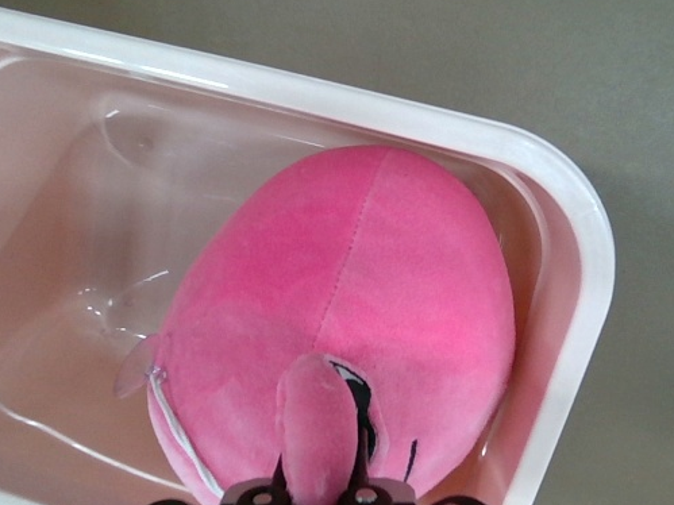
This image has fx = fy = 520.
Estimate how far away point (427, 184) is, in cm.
21.7
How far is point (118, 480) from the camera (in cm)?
28.6
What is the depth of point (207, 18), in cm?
32.6
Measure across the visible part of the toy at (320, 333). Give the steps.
Real size ≈ 13.0 cm
Opposite edges: (212, 240), (463, 457)
Apparent size = √((463 − 212)² + (457 − 240)²) = 332 px
